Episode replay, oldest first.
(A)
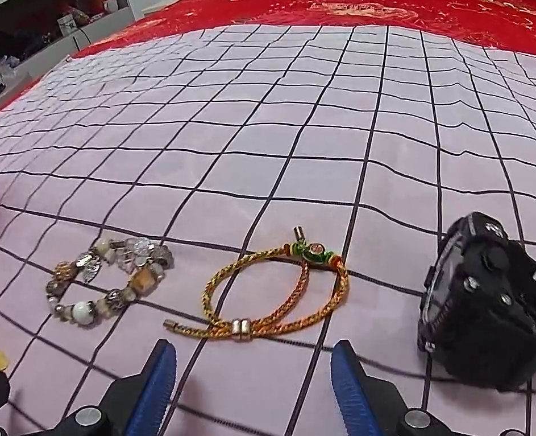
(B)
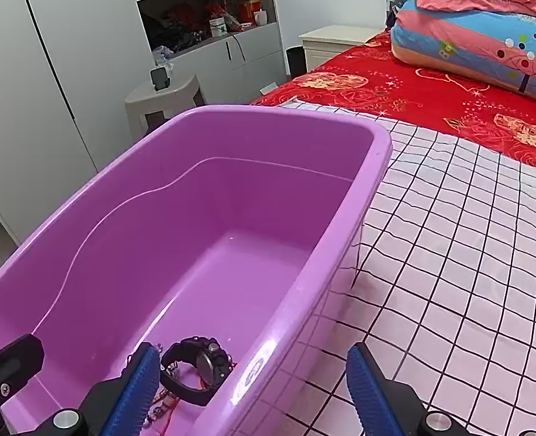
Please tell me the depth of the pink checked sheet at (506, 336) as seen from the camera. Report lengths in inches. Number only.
12.6
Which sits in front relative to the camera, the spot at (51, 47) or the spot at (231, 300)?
spot at (231, 300)
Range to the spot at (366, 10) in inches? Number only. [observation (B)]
70.4
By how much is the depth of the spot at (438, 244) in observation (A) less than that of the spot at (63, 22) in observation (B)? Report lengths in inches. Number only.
39.1
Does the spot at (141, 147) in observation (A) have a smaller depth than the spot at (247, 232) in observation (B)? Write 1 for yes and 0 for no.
1
